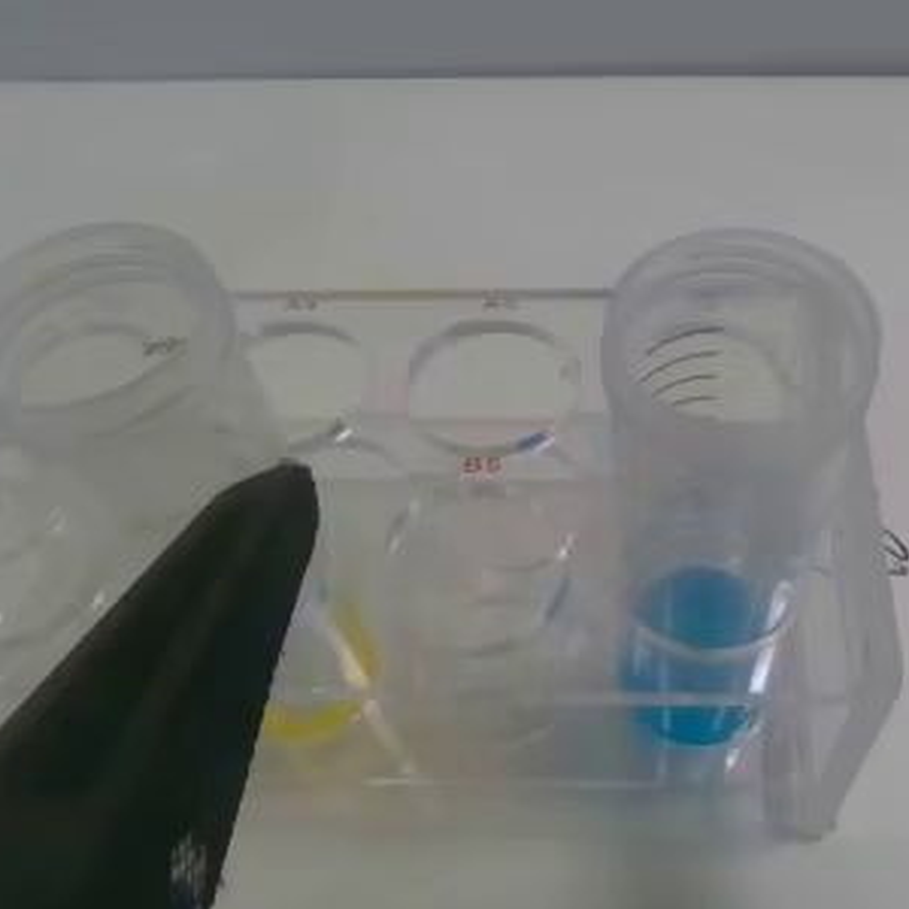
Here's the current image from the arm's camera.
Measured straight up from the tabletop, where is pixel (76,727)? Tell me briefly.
Pixel (76,727) is 0.125 meters above the tabletop.
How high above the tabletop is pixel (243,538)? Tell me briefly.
Relative to the tabletop, the height of pixel (243,538) is 0.115 meters.
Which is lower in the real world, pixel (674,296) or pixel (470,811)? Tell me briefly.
Of pixel (674,296) and pixel (470,811), pixel (470,811) is lower.
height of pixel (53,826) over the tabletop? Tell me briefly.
Pixel (53,826) is 0.128 meters above the tabletop.
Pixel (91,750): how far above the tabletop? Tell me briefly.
Relative to the tabletop, the height of pixel (91,750) is 0.125 meters.
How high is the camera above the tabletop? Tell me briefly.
The lens's height over the tabletop is 0.200 meters.
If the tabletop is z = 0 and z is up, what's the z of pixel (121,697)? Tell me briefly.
Relative to the tabletop, the height of pixel (121,697) is 0.123 meters.
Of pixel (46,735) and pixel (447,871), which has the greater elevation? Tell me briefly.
Of pixel (46,735) and pixel (447,871), pixel (46,735) is higher.
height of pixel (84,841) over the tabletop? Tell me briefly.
Relative to the tabletop, the height of pixel (84,841) is 0.128 meters.
